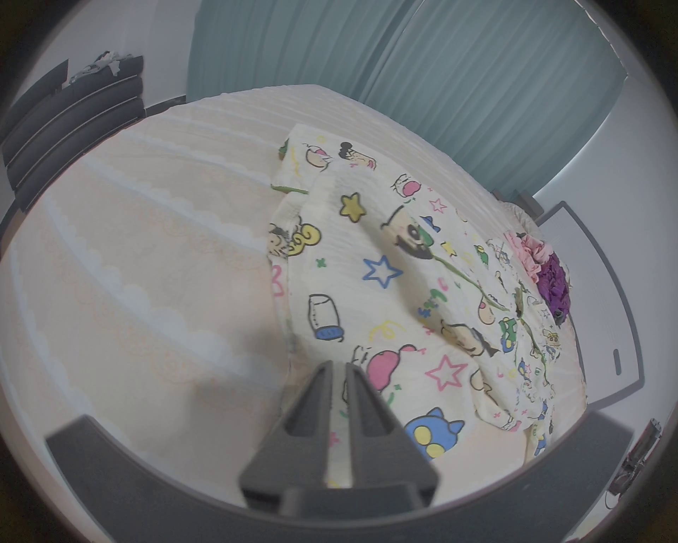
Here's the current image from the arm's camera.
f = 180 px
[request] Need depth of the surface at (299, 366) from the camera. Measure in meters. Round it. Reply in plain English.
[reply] Depth: 0.10 metres.
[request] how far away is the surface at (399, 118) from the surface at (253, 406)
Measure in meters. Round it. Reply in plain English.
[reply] Roughly 1.60 metres in a straight line.
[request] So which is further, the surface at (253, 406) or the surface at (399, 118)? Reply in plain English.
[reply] My answer is the surface at (399, 118).
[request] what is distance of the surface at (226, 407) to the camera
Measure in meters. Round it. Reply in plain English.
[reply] About 0.07 metres from the camera.
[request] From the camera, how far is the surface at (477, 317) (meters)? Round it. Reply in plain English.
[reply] Looks like 0.18 metres.
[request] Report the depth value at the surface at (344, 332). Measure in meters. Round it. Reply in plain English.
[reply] Depth: 0.11 metres.
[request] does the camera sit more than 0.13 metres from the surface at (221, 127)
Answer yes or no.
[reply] Yes
